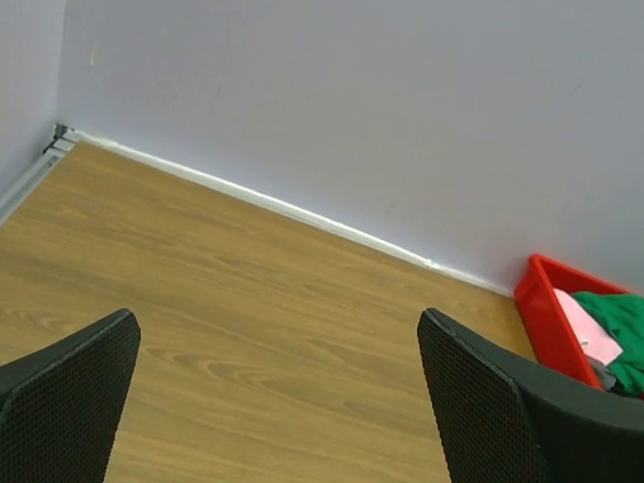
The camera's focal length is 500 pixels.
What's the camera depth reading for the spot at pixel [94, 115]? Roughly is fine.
Roughly 0.71m.
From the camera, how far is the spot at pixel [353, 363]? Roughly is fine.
Roughly 0.58m.
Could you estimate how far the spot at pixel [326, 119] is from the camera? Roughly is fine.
Roughly 0.71m.
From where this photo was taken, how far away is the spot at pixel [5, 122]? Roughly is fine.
Roughly 0.57m.
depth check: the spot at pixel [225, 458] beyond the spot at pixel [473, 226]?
No.
